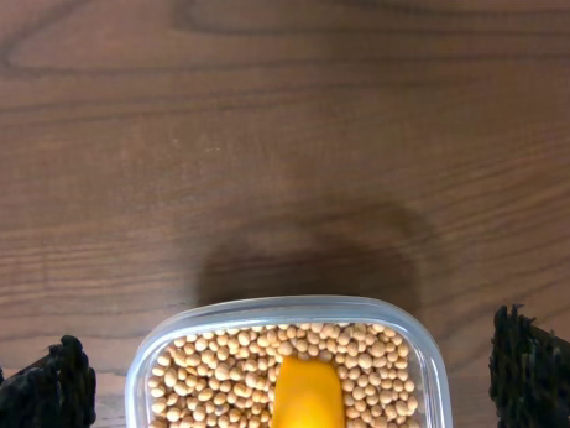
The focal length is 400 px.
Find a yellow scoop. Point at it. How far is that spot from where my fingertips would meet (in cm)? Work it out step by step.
Where the fingertips would meet: pixel (276, 368), depth: about 9.5 cm
Yellow scoop: pixel (307, 424), depth: about 18.6 cm
Forward = object depth - fingertip depth = 18.6 - 9.5 = 9.1 cm
Right of the fingertips: about 1.4 cm
Down from the fingertips: about 6.0 cm
Straight-line distance = sqrt(forward^2 + right^2 + down^2) = sqrt(9.1^2 + 1.4^2 + 6.0^2) = 11.0 cm
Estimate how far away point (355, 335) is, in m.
0.21
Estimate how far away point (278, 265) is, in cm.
26.8
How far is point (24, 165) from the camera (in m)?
0.28
